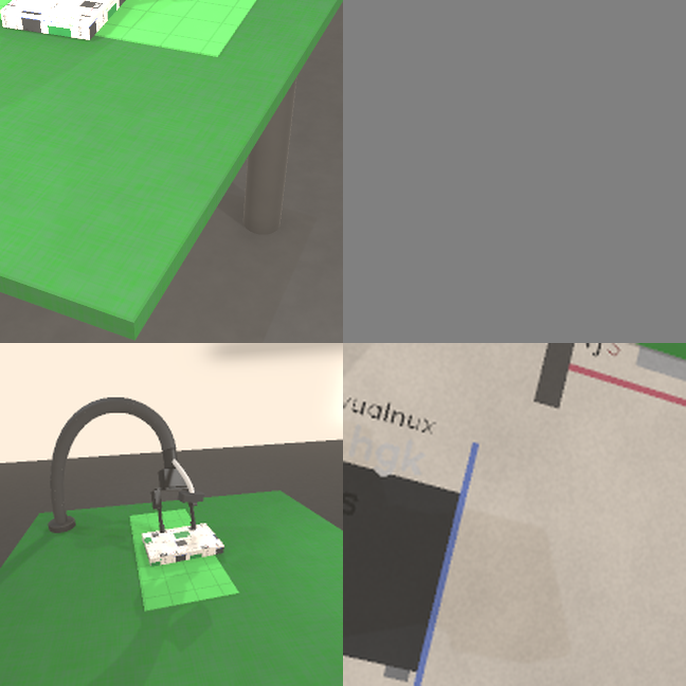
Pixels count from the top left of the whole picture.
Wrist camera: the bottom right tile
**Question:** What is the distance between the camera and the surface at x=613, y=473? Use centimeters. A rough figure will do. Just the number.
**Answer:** 14

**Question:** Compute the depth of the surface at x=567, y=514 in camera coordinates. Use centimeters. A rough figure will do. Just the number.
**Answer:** 14

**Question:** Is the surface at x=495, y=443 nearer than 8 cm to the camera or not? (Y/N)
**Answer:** N

